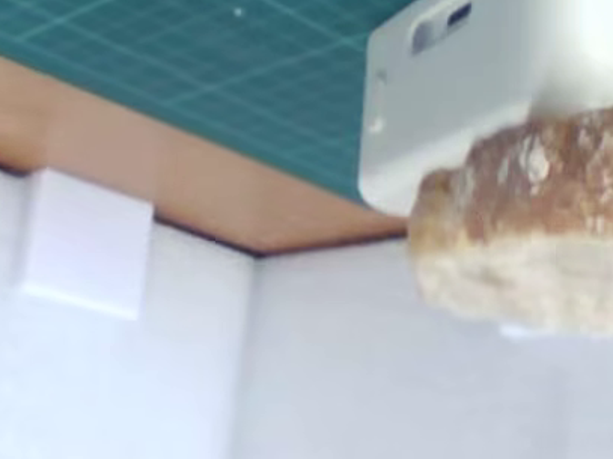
Depth comparison between the point at (179, 27) and the bread at (589, 215): which is farther?
=> the point at (179, 27)
Depth comparison between the point at (333, 154) and the point at (396, 322): which is farther?
=> the point at (396, 322)
Depth comparison between the point at (506, 363) and the point at (208, 313): which is farther?
=> the point at (208, 313)
How far is the point at (9, 345) located from the bread at (589, 215) (m)?
=> roughly 0.368 m
How far from the camera would you say the point at (431, 384) is (m)?
=> roughly 0.589 m
Need depth of the point at (9, 345) from the camera. (Unit: m)
=> roughly 0.560 m
